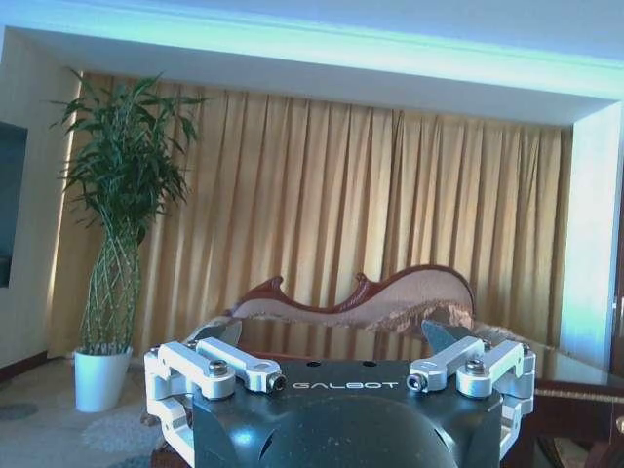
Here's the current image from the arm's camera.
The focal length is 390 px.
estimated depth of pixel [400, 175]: 3.26 meters.
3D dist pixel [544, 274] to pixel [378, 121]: 1.92 meters.
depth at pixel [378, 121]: 3.24 meters.
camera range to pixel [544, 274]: 3.25 meters.
